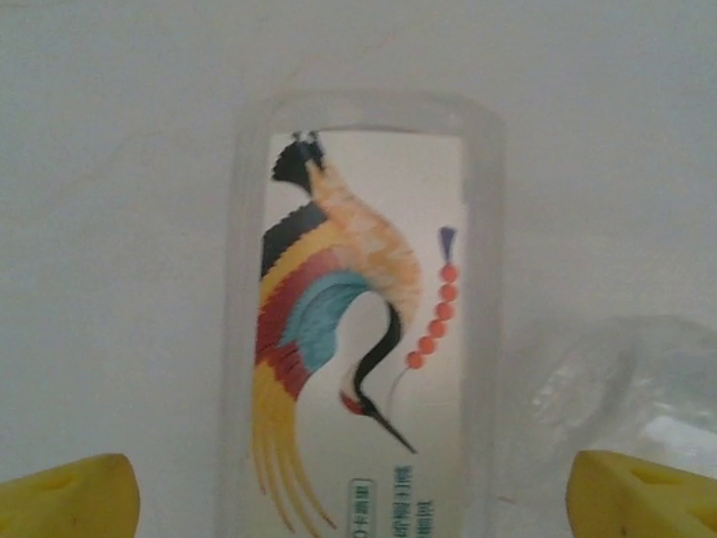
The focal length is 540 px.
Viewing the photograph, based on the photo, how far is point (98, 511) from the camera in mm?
80

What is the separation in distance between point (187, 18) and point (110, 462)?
0.481ft

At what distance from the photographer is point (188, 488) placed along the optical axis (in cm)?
16.1

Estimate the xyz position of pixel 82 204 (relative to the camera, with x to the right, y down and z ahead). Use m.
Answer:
(-0.089, -0.021, 0.170)

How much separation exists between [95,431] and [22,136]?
0.10 m

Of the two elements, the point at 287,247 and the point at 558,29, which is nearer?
the point at 287,247

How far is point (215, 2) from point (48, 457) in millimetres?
156

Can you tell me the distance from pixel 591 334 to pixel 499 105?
0.08m

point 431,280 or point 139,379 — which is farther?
point 139,379

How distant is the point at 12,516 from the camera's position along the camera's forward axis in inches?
2.68

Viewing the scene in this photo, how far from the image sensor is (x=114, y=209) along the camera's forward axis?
170mm

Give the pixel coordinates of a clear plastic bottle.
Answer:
(362, 364)

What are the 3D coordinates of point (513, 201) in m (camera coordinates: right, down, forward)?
(0.048, -0.021, 0.166)

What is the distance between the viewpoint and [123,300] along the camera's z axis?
167 millimetres

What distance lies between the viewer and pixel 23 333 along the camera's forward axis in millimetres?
167

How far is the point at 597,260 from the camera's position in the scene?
6.45 inches

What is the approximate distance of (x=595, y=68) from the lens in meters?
0.17

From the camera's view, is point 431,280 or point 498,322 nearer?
point 431,280
